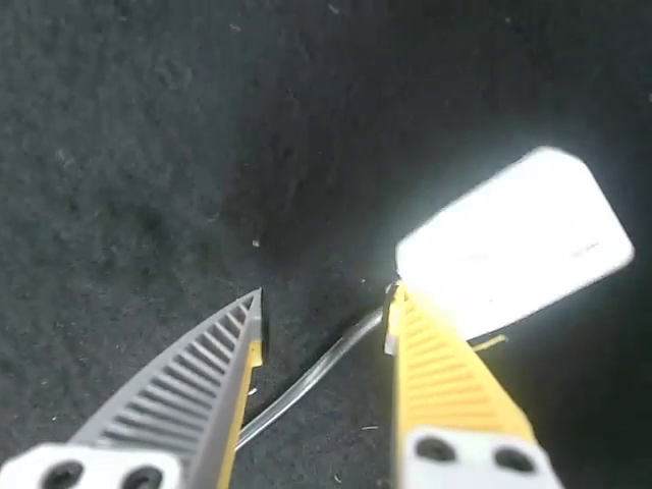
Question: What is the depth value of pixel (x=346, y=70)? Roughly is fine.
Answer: 13 centimeters

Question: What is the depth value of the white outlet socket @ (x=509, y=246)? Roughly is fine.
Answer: 12 centimeters

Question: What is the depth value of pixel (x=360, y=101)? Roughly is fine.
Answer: 13 centimeters

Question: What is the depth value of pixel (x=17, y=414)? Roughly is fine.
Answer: 16 centimeters

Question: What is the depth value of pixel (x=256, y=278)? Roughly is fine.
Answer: 14 centimeters

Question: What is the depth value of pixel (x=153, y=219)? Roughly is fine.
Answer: 14 centimeters

